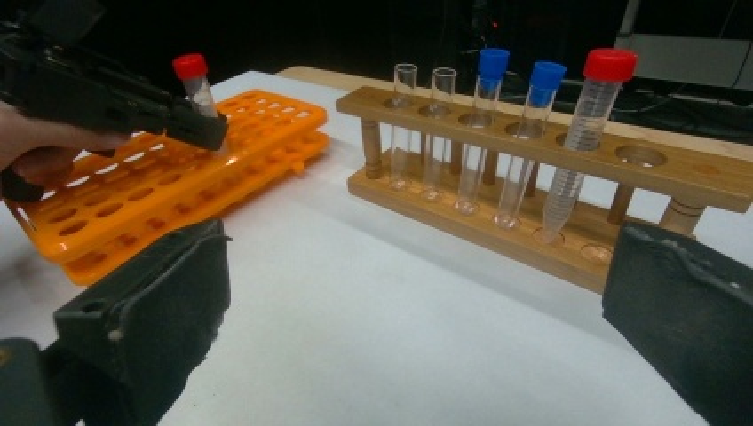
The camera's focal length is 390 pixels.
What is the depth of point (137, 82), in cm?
28.2
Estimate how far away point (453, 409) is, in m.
0.187
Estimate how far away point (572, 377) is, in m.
0.194
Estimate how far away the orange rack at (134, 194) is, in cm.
30.6
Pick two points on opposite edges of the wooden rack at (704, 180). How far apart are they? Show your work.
True span ≈ 8.9 cm
Opposite edges: (523, 261), (549, 123)
Span in the image = √((549 - 523)² + (261 - 123)²) = 140 px
